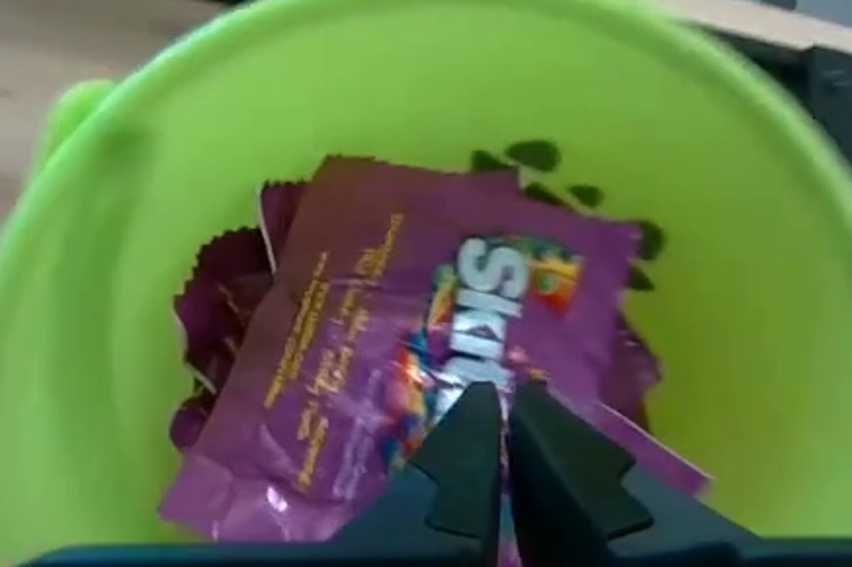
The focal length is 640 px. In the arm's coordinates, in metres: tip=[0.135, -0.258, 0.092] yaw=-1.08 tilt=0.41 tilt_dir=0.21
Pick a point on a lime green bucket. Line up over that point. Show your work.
Lime green bucket: pixel (419, 65)
Spot straight below the gripper: (445, 367)
Gap right in the picture: about -0.017 m
Gap up in the picture: about 0.060 m
Picture right, in the arm's axes = (cos(yaw), sin(yaw)) = (cos(-1.08), sin(-1.08)) = (0.471, -0.882)
Picture up, in the arm's axes = (-sin(yaw), cos(yaw)) = (0.882, 0.471)
Move = gap right * picture right + gap up * picture up = -0.017 * (0.471, -0.882) + 0.060 * (0.882, 0.471) = (0.045, 0.043) m
Goal = tip + move = (0.135, -0.258) + (0.045, 0.043) = (0.180, -0.215) m
Length of the move = sqrt(0.045^2 + 0.043^2) = 0.062 m
Lined up already (within 0.02 m)? 0.062 >= 0.02, so no
